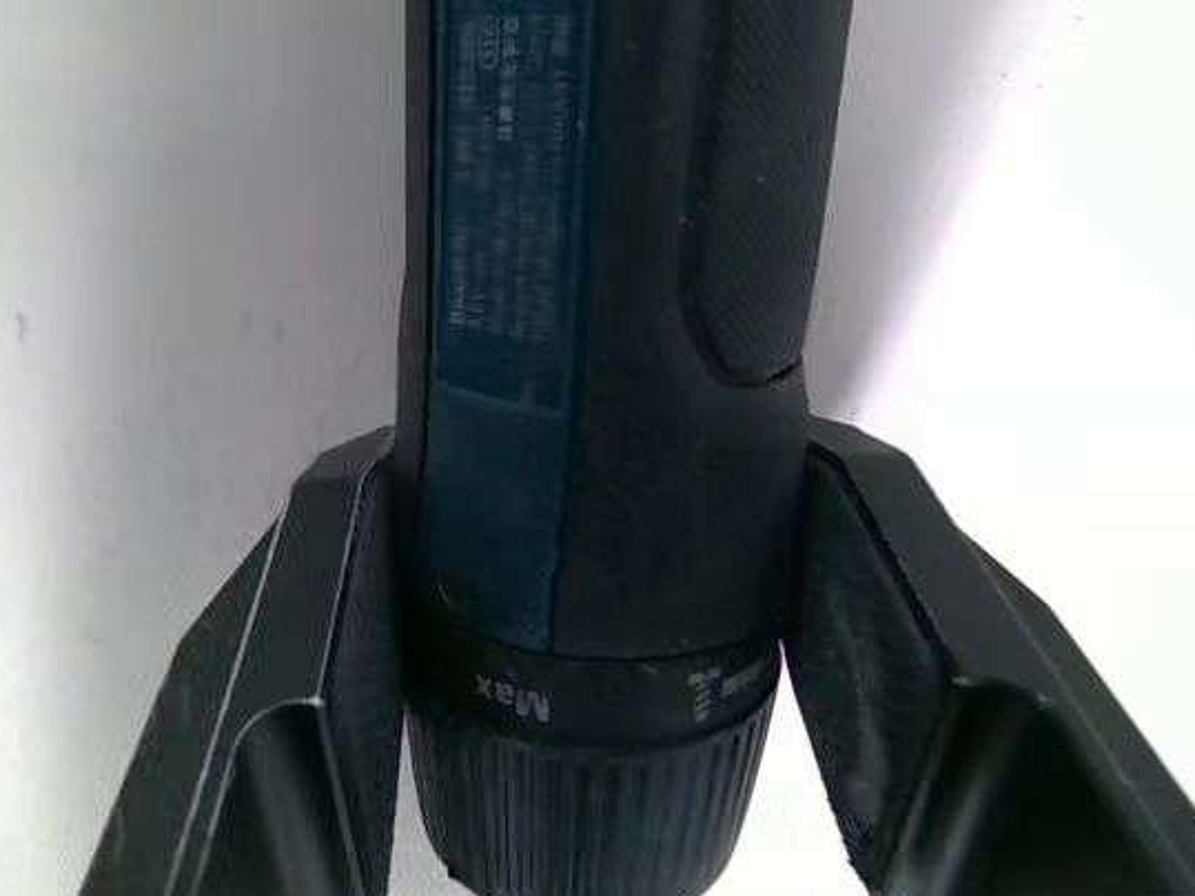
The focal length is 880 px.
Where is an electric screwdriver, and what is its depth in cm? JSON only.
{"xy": [630, 34], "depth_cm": 6.0}
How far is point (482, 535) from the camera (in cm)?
7.3
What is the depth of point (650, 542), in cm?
7.0
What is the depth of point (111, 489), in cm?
12.9
